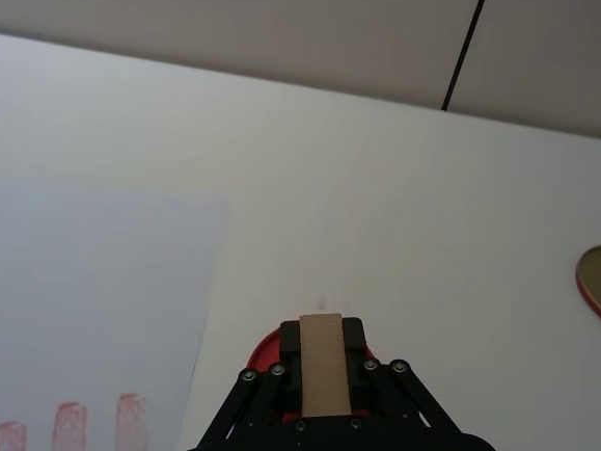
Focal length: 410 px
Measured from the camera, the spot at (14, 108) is 34.8 cm away.
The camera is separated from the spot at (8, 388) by 21.7 cm.
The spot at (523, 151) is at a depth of 34.0 cm.
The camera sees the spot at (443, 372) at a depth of 23.2 cm.
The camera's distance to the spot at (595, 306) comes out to 24.9 cm.
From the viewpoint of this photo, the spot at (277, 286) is 25.8 cm away.
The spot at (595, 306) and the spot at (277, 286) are 20.1 cm apart.
